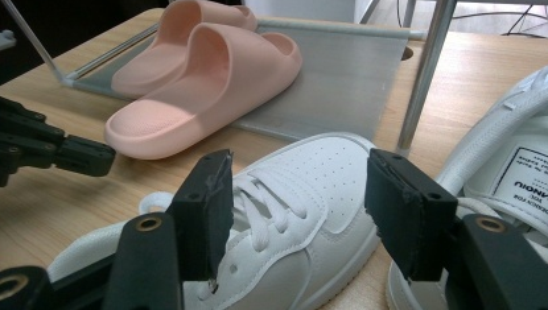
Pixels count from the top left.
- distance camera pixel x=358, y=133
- 0.285 metres
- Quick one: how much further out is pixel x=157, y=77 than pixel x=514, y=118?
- 0.204 metres
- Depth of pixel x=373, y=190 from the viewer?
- 0.093 metres
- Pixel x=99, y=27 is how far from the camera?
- 1.167 metres
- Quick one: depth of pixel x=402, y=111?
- 0.304 metres
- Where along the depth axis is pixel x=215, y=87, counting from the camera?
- 0.309 metres
